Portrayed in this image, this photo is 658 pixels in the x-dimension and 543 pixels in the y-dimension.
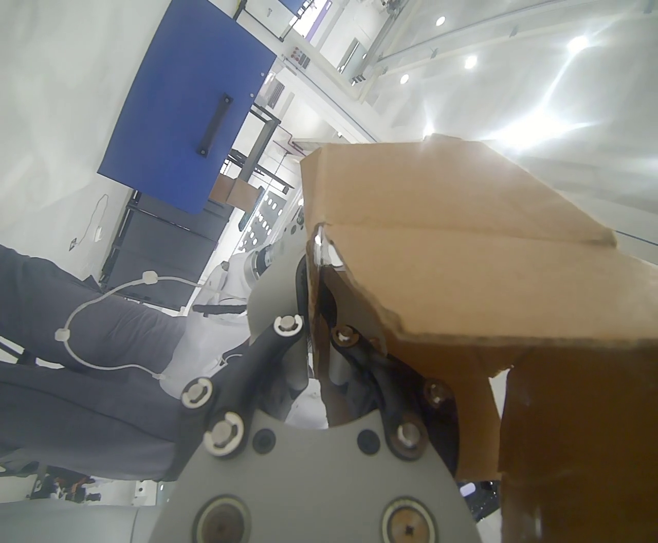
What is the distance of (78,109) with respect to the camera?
259 millimetres

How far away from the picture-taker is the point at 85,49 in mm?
214

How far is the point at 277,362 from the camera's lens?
0.267 ft

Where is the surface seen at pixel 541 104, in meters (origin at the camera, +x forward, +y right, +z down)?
(3.458, 3.387, -2.552)

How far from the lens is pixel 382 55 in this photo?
5164 mm

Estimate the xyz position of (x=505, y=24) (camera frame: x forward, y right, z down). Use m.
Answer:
(3.393, 2.888, -3.833)

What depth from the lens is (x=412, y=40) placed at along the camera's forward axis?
16.176 feet

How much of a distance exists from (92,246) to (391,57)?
6.472 meters

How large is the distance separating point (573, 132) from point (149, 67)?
5204 mm

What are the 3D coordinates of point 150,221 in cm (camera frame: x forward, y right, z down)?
(382.6, -268.4, -78.9)

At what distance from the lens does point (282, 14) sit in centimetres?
413.0

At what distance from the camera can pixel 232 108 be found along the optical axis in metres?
0.521

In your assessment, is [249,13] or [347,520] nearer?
[347,520]

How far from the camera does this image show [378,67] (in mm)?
5210

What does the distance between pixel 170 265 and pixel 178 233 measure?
58.4 centimetres

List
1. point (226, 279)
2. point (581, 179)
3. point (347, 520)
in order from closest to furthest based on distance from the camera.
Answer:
point (347, 520), point (226, 279), point (581, 179)

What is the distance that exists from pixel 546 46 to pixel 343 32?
12.401ft

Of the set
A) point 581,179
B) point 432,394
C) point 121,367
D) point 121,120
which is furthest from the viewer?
point 581,179

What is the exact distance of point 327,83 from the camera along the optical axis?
4815 millimetres

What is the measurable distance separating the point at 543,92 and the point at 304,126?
4.976 meters

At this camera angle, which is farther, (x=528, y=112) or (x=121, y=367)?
(x=528, y=112)

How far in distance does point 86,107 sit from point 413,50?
21.789 ft

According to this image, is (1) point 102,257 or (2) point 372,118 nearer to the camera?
(1) point 102,257
